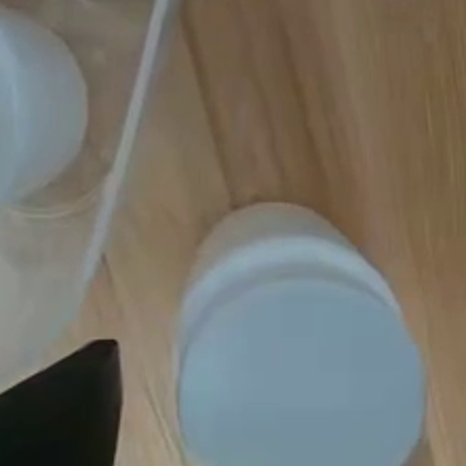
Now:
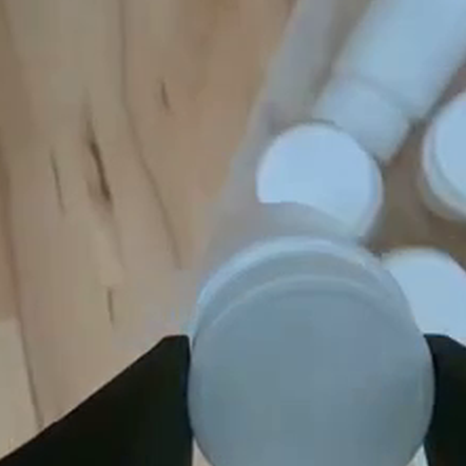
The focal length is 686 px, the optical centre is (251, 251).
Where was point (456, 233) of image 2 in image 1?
out of view
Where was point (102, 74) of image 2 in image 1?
out of view
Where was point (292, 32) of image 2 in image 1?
out of view
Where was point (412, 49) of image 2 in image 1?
out of view
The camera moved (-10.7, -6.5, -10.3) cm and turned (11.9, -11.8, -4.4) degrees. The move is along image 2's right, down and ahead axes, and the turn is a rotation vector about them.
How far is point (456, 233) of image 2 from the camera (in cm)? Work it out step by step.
In image 1: out of view, so can't triangulate
Depth by eye: about 27.1 cm
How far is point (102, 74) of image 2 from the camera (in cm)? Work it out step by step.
In image 1: out of view, so can't triangulate
Depth by eye: about 30.3 cm
